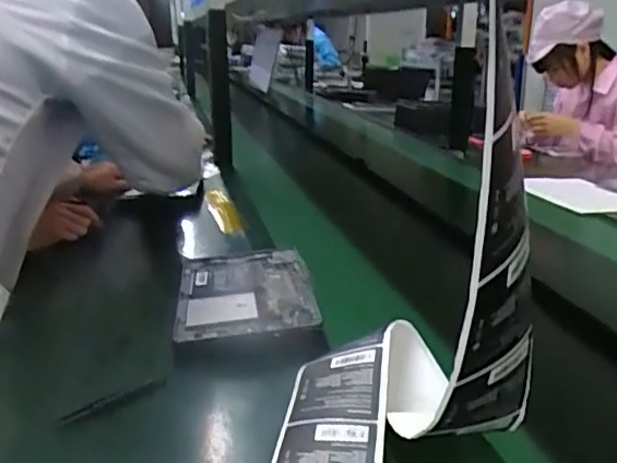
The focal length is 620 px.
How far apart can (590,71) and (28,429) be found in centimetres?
216.4

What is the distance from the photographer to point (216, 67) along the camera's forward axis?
1.69 m

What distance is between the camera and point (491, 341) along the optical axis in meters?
0.36

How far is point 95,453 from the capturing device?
0.74 metres

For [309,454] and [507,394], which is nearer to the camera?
[507,394]

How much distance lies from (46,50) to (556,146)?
1.88 meters

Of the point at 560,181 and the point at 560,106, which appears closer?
the point at 560,181

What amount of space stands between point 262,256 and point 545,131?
159.5cm

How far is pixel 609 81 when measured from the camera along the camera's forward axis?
2.20m

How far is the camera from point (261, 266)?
0.88 metres

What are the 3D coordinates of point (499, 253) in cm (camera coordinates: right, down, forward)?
(9.8, 1.1, 31.8)

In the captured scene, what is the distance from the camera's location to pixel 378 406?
1.722 feet

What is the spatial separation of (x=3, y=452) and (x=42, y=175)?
360 mm

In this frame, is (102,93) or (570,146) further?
(570,146)

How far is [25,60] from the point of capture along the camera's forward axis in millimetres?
750

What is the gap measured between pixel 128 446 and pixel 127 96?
1.462 feet

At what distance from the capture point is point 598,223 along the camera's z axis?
1.19 metres

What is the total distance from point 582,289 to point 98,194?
982 mm

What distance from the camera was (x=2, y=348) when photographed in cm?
78.0

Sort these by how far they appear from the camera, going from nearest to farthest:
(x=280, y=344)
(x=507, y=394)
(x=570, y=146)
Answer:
(x=507, y=394) → (x=280, y=344) → (x=570, y=146)

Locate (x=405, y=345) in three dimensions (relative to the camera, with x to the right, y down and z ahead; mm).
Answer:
(96, 113, 615)

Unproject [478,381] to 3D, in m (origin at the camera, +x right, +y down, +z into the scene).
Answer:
(0.105, 0.092, 0.383)

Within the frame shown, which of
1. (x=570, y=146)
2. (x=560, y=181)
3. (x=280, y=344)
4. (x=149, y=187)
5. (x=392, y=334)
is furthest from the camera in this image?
(x=570, y=146)
